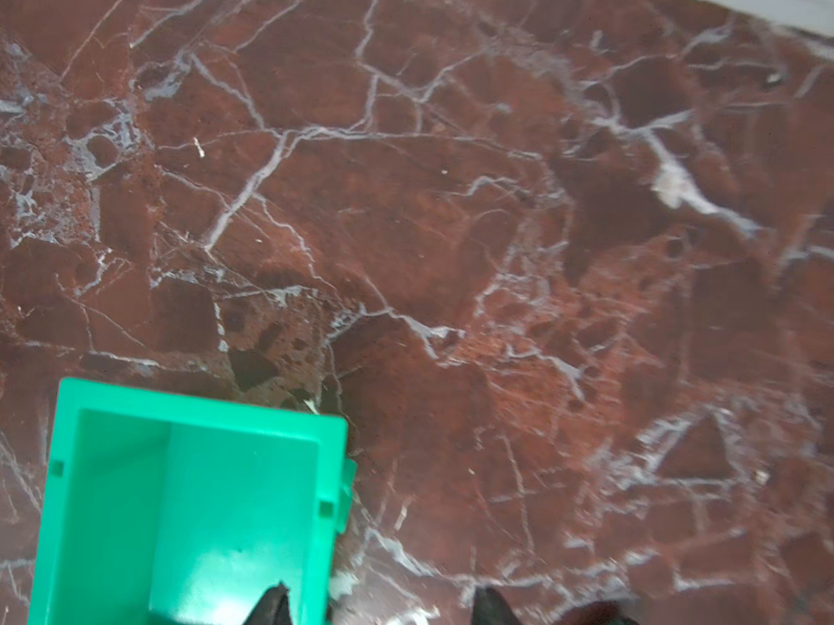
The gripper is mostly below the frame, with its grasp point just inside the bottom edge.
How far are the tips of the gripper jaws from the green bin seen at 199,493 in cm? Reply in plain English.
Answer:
The gap is 18.7 cm.
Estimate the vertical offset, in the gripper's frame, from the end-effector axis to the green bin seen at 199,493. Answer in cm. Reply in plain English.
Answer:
It's 8.7 cm down.
